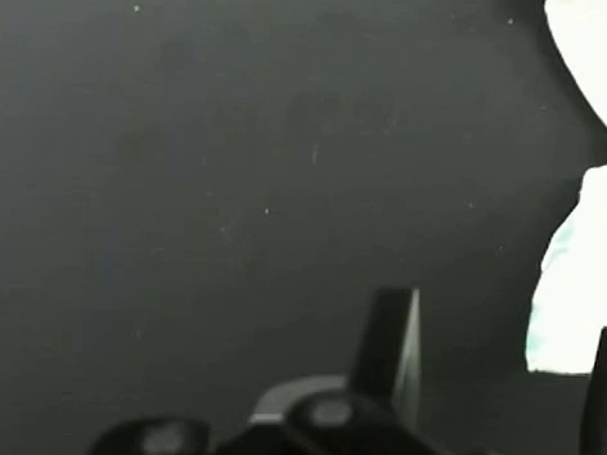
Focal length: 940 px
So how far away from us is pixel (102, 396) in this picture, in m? 0.415 m from the camera.
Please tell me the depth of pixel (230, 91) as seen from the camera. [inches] Close to 14.6 in.
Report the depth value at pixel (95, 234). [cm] Looks like 39.4 cm.
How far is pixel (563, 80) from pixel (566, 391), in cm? I get 13.5 cm.
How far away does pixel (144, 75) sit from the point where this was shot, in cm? I'd estimate 37.3 cm.
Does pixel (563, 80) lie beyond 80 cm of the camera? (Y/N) N
